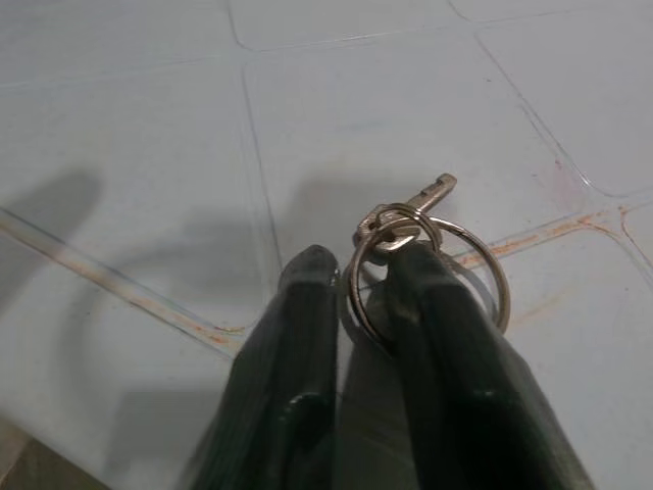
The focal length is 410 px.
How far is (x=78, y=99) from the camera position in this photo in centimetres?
13.8

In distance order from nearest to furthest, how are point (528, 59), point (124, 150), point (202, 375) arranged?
point (202, 375) → point (124, 150) → point (528, 59)

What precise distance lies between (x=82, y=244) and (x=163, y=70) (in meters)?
0.07

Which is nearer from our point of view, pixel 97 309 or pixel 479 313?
pixel 479 313

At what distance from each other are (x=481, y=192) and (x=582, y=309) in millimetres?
44

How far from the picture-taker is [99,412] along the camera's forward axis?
0.09 m

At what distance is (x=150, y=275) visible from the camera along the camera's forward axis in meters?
0.11

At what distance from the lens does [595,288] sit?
0.12 m

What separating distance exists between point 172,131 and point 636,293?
147 millimetres

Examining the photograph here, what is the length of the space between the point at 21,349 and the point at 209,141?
7.6 cm

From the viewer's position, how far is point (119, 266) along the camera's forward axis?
0.11 meters

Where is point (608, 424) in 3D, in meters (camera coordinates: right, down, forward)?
(0.066, 0.042, 0.096)

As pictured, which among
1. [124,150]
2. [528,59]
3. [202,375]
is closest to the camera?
[202,375]

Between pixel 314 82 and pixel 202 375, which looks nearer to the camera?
pixel 202 375

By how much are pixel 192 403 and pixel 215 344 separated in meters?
0.01

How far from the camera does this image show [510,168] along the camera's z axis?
137mm

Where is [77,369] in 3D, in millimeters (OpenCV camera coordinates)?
(-57, 29, 94)

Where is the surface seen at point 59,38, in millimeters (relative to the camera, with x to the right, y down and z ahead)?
(-99, -76, 153)

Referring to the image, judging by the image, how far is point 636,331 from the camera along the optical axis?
0.362 feet

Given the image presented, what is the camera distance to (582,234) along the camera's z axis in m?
0.13

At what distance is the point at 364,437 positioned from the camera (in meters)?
0.09

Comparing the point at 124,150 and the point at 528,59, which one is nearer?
the point at 124,150

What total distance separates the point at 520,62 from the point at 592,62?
0.114 ft
